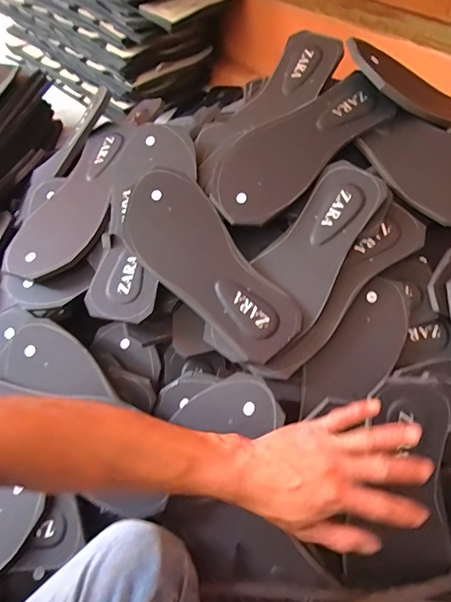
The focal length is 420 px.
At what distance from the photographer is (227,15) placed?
0.88m

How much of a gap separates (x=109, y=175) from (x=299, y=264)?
26.2 cm

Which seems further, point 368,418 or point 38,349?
point 38,349

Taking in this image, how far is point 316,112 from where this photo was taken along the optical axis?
50.9cm

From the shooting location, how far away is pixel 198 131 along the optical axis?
55.0 cm

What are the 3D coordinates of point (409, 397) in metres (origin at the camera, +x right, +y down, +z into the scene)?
(0.172, 0.091, 0.395)

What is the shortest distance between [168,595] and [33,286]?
0.35 metres

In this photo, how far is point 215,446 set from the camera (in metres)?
0.36

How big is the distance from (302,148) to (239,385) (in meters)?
0.28

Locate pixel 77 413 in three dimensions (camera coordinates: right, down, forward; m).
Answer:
(-0.116, 0.088, 0.331)

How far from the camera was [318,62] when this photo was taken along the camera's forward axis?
54.3cm

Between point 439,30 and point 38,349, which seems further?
point 439,30

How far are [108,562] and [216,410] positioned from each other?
0.545ft

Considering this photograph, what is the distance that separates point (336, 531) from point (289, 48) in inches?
21.75

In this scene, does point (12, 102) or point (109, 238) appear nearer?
point (109, 238)

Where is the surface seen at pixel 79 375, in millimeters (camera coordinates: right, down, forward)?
(-161, 82, 466)

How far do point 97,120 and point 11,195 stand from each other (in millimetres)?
193

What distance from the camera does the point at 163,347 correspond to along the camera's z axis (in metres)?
0.51

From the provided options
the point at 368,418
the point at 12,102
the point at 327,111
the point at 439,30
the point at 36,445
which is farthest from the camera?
the point at 12,102

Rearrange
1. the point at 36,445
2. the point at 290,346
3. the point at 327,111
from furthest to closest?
the point at 327,111, the point at 290,346, the point at 36,445

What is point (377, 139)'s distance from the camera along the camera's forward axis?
1.668 feet

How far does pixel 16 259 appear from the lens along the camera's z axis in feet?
1.62

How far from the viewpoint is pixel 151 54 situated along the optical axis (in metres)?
0.82
